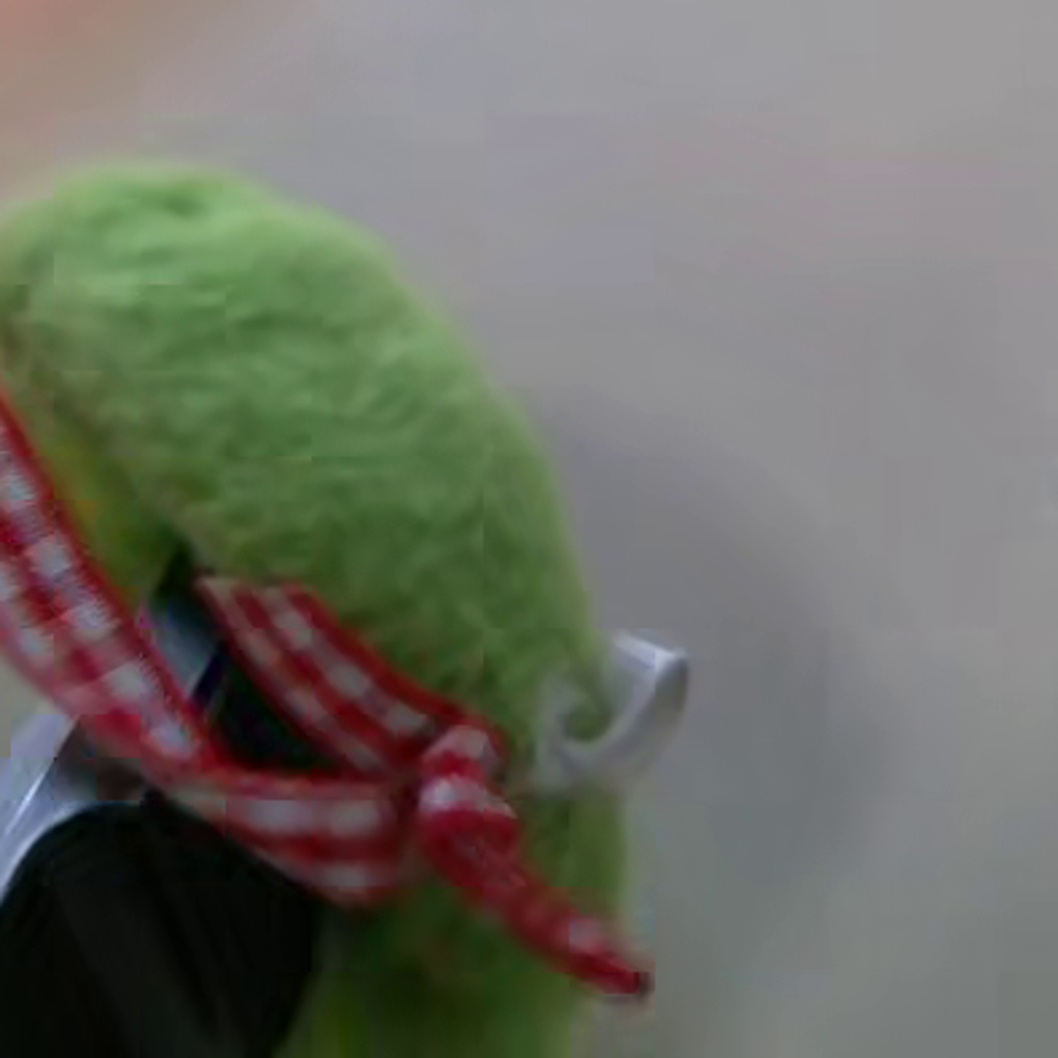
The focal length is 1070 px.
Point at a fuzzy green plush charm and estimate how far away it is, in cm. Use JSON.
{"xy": [205, 374], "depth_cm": 7.2}
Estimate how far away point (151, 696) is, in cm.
6.3
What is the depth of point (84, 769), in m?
0.06
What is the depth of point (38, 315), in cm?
7.2
